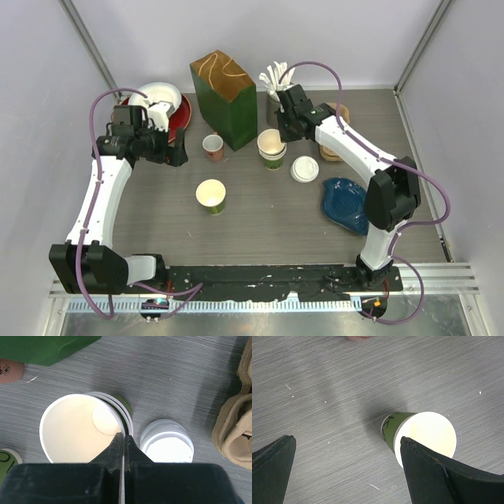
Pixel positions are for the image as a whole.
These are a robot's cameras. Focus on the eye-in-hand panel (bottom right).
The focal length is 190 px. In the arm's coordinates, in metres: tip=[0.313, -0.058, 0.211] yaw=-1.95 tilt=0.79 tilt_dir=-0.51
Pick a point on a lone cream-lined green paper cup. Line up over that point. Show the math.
Lone cream-lined green paper cup: at (425, 438)
Going straight down, the gripper lands at: (333, 415)
Gap right in the image ≈ 0.113 m
Gap up in the image ≈ -0.021 m
Image right, in the arm's axes = (cos(yaw), sin(yaw)) = (cos(-1.95), sin(-1.95)) = (-0.370, -0.929)
Image up, in the arm's axes = (-sin(yaw), cos(yaw)) = (0.929, -0.370)
Move = gap right × image right + gap up × image up = 0.113 × (-0.370, -0.929) + (-0.021) × (0.929, -0.370) = (-0.061, -0.097) m
New position = tip + move = (0.313, -0.058) + (-0.061, -0.097) = (0.252, -0.155) m
Length of the move = √((-0.061)² + (-0.097)²) = 0.115 m
Lined up to begin with (within 0.02 m)? 0.115 ≥ 0.02, so no
